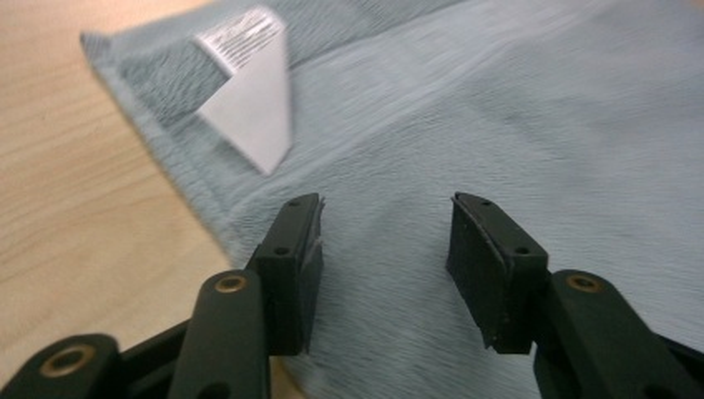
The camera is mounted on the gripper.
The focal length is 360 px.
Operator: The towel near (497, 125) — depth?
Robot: 0.171 m.
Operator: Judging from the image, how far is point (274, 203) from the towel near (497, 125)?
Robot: 0.116 m.
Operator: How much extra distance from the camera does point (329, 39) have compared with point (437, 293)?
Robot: 0.069 m.
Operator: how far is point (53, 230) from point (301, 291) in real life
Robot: 0.087 m.
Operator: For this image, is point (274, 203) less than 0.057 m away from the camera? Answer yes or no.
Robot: No.
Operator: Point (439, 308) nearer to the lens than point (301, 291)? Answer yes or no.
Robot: No.
